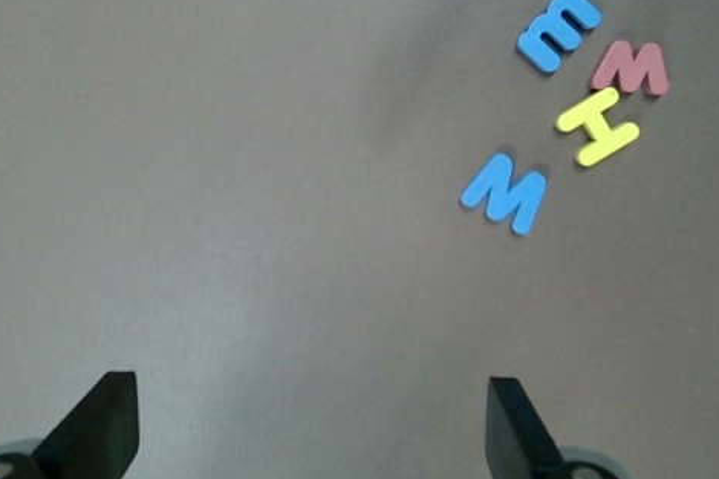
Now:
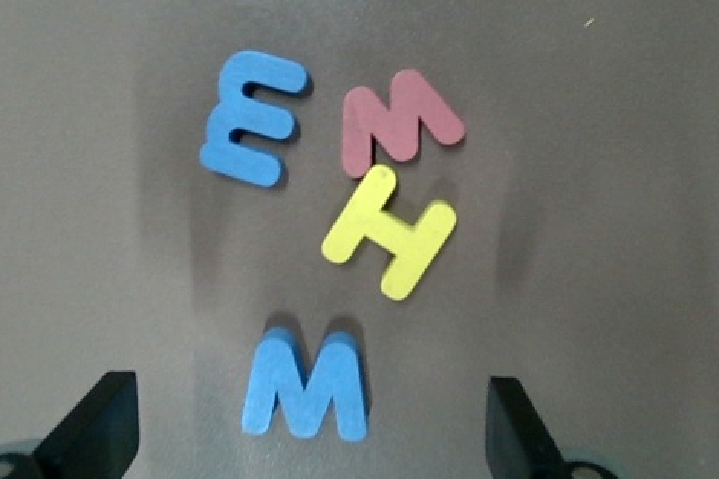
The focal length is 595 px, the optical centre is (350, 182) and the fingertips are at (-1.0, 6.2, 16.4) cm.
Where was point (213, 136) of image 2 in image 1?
[531, 30]
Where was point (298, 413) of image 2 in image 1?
[497, 204]
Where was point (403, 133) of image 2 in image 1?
[634, 76]
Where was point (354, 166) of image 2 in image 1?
[599, 82]
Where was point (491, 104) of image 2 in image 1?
[688, 83]
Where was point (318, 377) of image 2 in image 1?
[520, 188]
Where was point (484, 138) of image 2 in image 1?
[672, 100]
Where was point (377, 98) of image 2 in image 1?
[630, 51]
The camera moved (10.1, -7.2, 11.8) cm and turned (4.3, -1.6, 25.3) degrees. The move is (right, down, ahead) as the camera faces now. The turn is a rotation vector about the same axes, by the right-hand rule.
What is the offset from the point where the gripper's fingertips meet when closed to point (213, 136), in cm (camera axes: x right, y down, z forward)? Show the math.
Match in image 1: (531, 30)
Lens distortion: small
Corrected for the turn = (531, 30) rotated by (-4.3, 1.6, -25.3) degrees = (473, 9)
Shift in x = 473 - 213 = 260 px
Pixels from centre = 473 - 350 = 123 px
Depth = (focal length × move right - pixels from centre × move ahead) / shift = (595 × 10.1 - 123 × 11.8) / 260 = (6009.5 - 1451.4) / 260 = 4558.1 / 260 = 17.5 cm
Right of the camera = (x - centre x) × depth / focal length = (213 - 350) × 17.5 / 595 = -4.0 cm
Down from the camera = (y - centre y) × depth / focal length = (136 - 182) × 17.5 / 595 = -1.4 cm
From the fingertips = (right, down, depth) - fingertips = (-4.0, -1.4, 17.5) - (-1.0, 6.2, 16.4) = (-3.0, -7.6, 1.1) cm
Between the fingers? no
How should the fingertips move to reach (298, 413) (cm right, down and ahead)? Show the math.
Match in image 1: (497, 204)
Lens distortion: small
Corrected for the turn = (497, 204) rotated by (-4.3, 1.6, -25.3) degrees = (519, 178)
Shift in y = 178 - 413 = -235 px
Pixels from centre = 178 - 182 = -4 px
Depth = (focal length × move down - pixels from centre × move ahead) / shift = (595 × (-7.2) - (-4) × 11.8) / (-235) = (-4284 - (-47.2)) / (-235) = -4236.8 / (-235) = 18.0 cm
Right of the camera = (x - centre x) × depth / focal length = (298 - 350) × 18.0 / 595 = -1.6 cm
Down from the camera = (y - centre y) × depth / focal length = (413 - 182) × 18.0 / 595 = 7.0 cm
From the fingertips = (right, down, depth) - fingertips = (-1.6, 7.0, 18.0) - (-1.0, 6.2, 16.4) = (-0.6, 0.8, 1.6) cm
Between the fingers? maybe
